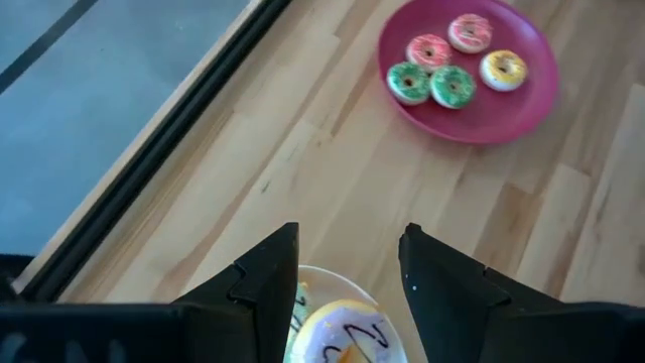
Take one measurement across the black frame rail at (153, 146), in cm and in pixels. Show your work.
True size ≈ 2.7 cm
Edges: (145, 140), (166, 157)
Size in the image = √((166 - 145)² + (157 - 140)²) = 27 px
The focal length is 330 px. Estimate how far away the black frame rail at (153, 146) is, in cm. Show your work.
Depth = focal length · true size / size in the image = 330 · 2.7 / 27 = 33.0 cm
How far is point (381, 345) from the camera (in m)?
0.27
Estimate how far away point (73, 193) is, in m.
1.20
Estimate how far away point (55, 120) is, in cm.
129.7
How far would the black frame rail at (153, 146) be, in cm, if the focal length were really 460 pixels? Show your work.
Depth = focal length · true size / size in the image = 460 · 2.7 / 27 = 46.0 cm
